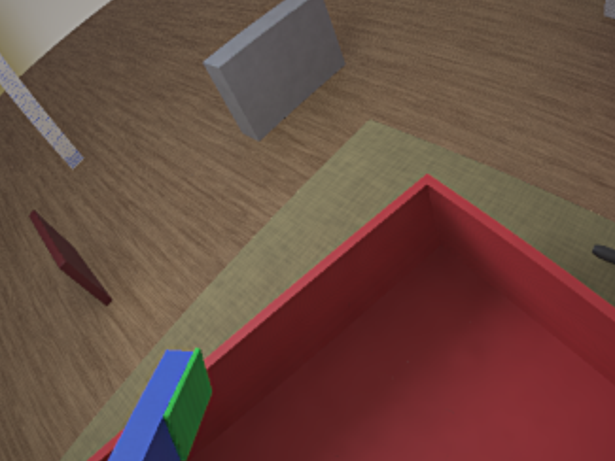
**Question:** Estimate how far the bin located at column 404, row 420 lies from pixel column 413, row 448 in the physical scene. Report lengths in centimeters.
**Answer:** 2.0 centimeters.

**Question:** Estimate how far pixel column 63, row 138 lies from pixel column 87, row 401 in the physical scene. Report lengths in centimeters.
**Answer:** 130.9 centimeters.

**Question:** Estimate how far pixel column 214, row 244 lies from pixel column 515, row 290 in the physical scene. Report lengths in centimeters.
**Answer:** 136.7 centimeters.

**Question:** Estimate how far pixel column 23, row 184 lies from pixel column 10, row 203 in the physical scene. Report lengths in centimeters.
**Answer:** 12.8 centimeters.

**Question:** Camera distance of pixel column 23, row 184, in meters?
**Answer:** 2.384 meters.

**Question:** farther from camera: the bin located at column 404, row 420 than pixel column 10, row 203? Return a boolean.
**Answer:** False

